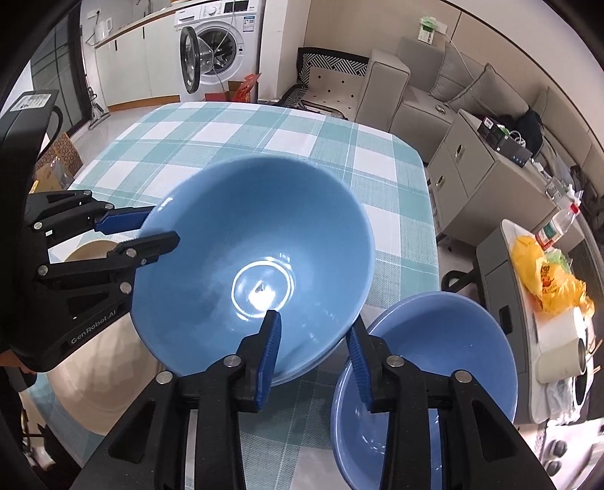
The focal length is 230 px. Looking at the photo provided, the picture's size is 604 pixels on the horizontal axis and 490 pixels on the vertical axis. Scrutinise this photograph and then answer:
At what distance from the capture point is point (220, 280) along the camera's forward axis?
0.619ft

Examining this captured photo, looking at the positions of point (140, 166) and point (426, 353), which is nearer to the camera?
point (426, 353)

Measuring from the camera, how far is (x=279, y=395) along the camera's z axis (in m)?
0.179

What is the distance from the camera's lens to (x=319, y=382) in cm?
19.0

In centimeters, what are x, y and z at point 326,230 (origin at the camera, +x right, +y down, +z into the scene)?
(1.0, -2.4, 17.6)

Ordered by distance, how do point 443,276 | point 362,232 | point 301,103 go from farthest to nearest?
point 301,103, point 443,276, point 362,232

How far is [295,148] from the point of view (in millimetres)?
355

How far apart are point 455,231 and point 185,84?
1715 mm

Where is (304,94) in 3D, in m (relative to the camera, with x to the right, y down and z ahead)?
(-0.064, -1.347, 1.514)

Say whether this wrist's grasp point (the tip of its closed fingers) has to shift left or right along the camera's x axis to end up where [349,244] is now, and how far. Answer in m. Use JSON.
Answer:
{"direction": "right", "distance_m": 0.024}

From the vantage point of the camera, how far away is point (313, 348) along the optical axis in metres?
0.120

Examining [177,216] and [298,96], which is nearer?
[177,216]

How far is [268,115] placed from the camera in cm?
41.0

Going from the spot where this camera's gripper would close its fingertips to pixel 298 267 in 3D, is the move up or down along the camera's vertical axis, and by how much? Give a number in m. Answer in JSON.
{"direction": "up", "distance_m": 0.031}

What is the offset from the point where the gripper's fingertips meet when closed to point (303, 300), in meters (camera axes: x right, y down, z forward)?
(-0.008, -0.005, 0.051)

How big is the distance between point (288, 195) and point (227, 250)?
7.1cm

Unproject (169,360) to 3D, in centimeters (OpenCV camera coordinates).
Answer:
(-8.3, 5.8, 10.6)

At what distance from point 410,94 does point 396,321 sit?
4.589 ft

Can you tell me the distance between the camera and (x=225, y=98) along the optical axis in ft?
3.093

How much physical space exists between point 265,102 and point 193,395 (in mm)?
1599

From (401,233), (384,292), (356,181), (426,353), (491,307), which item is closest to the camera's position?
(426,353)

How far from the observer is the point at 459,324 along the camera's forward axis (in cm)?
16.4

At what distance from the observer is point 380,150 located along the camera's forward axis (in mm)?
393

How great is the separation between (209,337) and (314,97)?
1.914m

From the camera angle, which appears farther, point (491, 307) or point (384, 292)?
point (491, 307)

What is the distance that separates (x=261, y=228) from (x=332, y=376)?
0.149m

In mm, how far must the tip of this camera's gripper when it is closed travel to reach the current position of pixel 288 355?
27
